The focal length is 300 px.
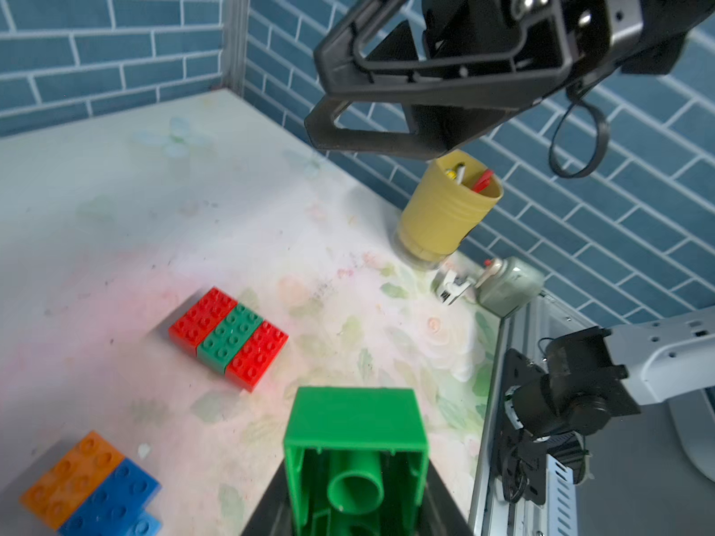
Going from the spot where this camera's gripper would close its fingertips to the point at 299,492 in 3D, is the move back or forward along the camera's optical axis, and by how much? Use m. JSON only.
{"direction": "back", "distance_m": 0.028}

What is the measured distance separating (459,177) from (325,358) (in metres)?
0.336

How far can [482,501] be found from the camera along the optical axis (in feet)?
1.067

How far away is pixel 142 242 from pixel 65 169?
14.4cm

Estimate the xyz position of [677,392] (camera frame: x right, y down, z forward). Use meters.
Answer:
(0.303, 0.111, 0.284)

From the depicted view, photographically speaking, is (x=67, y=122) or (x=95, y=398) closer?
(x=95, y=398)

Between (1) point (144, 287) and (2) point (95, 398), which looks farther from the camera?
(1) point (144, 287)

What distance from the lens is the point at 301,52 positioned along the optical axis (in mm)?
592

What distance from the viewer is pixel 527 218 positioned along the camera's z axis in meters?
0.570

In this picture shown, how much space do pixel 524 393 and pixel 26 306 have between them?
553 millimetres

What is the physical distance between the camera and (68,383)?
25.1 cm

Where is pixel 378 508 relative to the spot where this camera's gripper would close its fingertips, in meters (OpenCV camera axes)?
(0.008, 0.003, -0.016)

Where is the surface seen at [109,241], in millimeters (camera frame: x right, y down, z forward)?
(-288, -28, 345)

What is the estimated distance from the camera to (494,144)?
53.1 cm

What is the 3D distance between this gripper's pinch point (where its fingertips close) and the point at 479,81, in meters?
0.136

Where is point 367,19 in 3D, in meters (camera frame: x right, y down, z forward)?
(0.004, -0.090, 0.123)

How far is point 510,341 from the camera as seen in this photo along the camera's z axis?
19.63 inches

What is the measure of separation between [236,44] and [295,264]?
1.566ft

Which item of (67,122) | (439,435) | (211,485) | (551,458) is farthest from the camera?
(67,122)

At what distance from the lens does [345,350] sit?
0.374 metres

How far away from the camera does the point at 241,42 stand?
622 mm

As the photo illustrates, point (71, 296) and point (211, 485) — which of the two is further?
point (71, 296)

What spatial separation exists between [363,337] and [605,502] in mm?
380

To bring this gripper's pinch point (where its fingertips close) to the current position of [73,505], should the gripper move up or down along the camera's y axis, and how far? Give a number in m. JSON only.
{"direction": "down", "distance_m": 0.091}

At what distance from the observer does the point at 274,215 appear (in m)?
0.473

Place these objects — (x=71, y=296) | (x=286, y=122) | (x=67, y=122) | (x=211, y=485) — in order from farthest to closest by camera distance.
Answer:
(x=286, y=122) → (x=67, y=122) → (x=71, y=296) → (x=211, y=485)

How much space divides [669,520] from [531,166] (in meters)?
0.520
